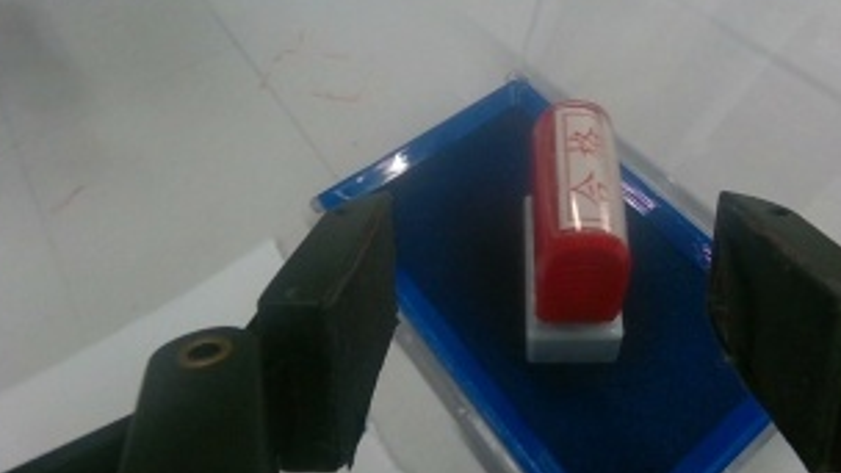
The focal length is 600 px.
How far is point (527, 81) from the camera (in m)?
0.212
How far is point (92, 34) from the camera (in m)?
0.267
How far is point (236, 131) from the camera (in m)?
0.230
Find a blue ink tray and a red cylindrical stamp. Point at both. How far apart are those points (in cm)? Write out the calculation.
Blue ink tray: at (623, 432), depth ≈ 14.6 cm
Red cylindrical stamp: at (579, 219), depth ≈ 12.1 cm
Difference across the image ≈ 5.5 cm
Depth difference = 14.6 - 12.1 = 2.5 cm
Distance = sqrt(difference across the image^2 + depth difference^2) = sqrt(5.5^2 + 2.5^2) = 6.0 cm
